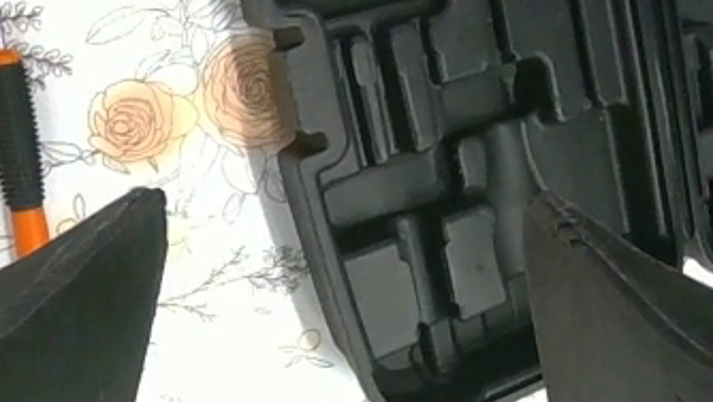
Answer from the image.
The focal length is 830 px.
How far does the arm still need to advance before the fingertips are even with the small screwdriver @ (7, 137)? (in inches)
2.4

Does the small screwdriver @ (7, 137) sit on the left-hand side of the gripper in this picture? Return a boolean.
true

